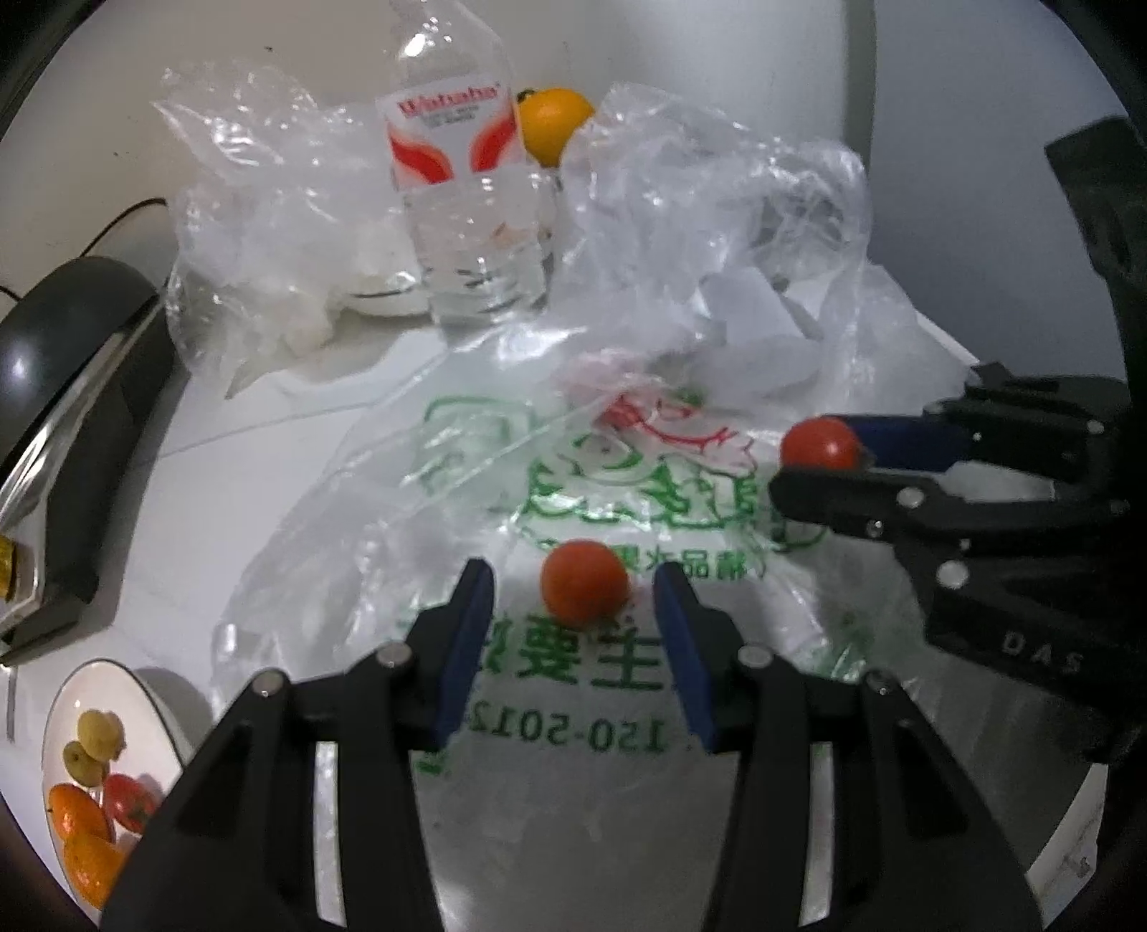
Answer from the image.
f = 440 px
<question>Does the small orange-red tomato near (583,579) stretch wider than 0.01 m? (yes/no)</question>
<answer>Yes.</answer>
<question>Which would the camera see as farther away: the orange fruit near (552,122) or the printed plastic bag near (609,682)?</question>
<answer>The orange fruit.</answer>
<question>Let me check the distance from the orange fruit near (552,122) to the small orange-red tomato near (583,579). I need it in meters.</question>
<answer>Approx. 0.401 m.</answer>
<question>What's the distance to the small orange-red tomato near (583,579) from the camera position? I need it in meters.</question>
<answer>Approx. 0.127 m.</answer>
